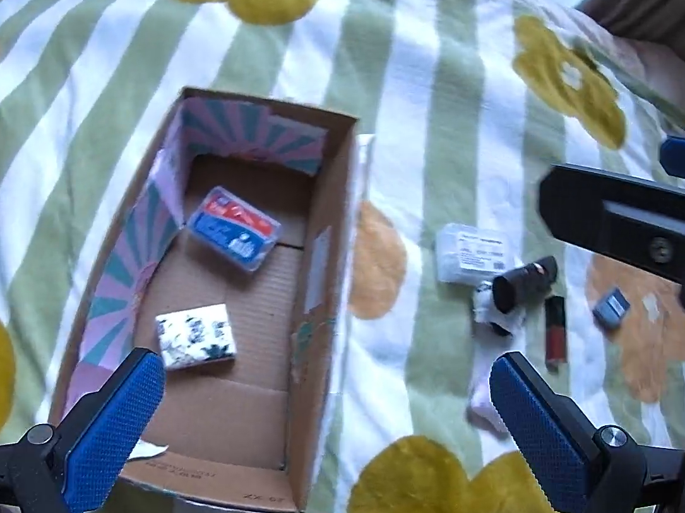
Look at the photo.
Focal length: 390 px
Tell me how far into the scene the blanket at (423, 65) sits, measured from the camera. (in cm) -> 52.0 cm
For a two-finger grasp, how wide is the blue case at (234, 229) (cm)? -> 5.8 cm
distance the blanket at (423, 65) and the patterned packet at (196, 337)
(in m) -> 0.475 m
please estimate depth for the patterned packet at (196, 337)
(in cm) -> 33.0 cm
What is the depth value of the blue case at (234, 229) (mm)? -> 376 mm
